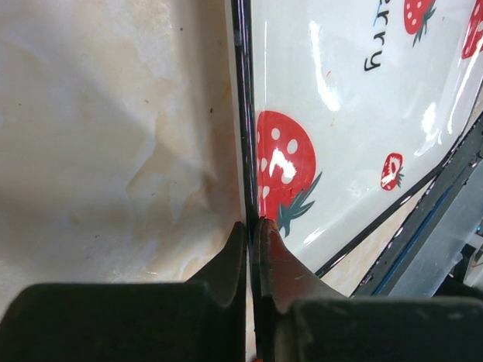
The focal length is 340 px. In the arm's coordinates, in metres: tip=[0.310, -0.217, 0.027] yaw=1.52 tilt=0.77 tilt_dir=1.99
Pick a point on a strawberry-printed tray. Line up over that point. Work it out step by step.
Strawberry-printed tray: at (361, 70)
Where the gripper would land: (236, 213)
Error right in the image: about 0.079 m
Error up in the image: about 0.055 m
Image right, in the arm's axes = (cos(yaw), sin(yaw)) = (cos(1.52), sin(1.52)) = (0.051, 0.999)
Image up, in the arm's axes = (-sin(yaw), cos(yaw)) = (-0.999, 0.051)
Move = error right * image right + error up * image up = 0.079 * (0.051, 0.999) + 0.055 * (-0.999, 0.051) = (-0.051, 0.082) m
Goal = tip + move = (0.310, -0.217) + (-0.051, 0.082) = (0.259, -0.135) m
Distance to move = sqrt((-0.051)^2 + 0.082^2) = 0.097 m
Lined up before moving (within 0.02 m)? 0.097 >= 0.02, so no
